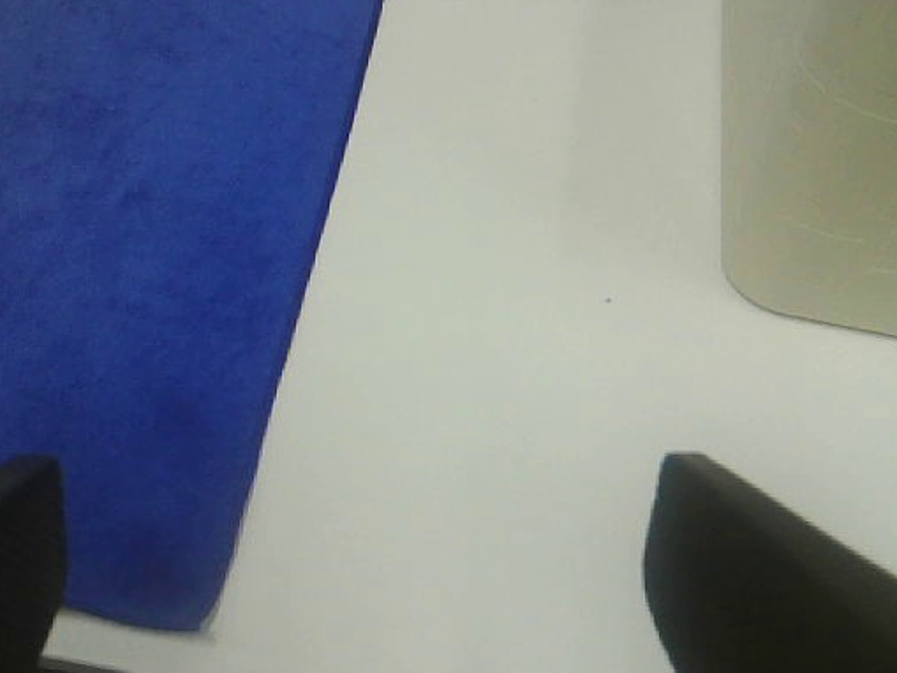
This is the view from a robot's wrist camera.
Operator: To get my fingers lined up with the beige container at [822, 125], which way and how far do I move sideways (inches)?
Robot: Right 7.9 inches.
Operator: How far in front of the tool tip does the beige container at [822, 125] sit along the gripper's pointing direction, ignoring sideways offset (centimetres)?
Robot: Around 26.4 centimetres.
